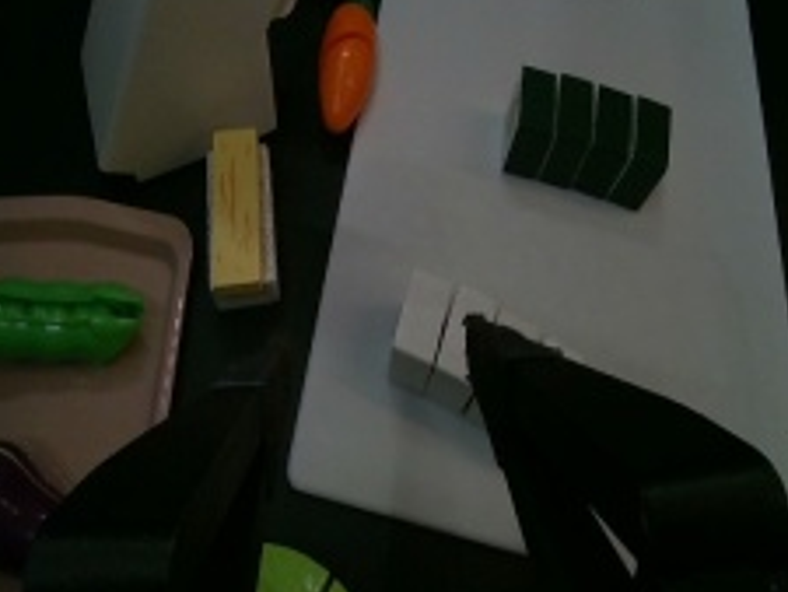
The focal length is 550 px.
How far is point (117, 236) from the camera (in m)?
0.332
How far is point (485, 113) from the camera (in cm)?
37.7
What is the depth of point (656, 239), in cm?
35.0
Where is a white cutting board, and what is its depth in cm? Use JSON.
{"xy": [639, 306], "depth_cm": 33.5}
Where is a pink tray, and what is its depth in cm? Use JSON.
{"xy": [26, 253], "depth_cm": 33.3}
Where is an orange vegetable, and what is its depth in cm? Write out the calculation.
Location: (344, 68)
Opposite edges: (320, 70), (372, 70)
Apparent size = 372 - 320 = 52 px
Actual size ≈ 3.4 cm
Depth = focal length · actual size / apparent size = 550 · 3.4 / 52 = 36.0 cm
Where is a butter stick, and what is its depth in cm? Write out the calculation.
Location: (243, 211)
Opposite edges: (208, 220), (271, 216)
Apparent size = √((271 - 208)² + (220 - 216)²) = 63 px
Actual size ≈ 3.5 cm
Depth = focal length · actual size / apparent size = 550 · 3.5 / 63 = 30.6 cm
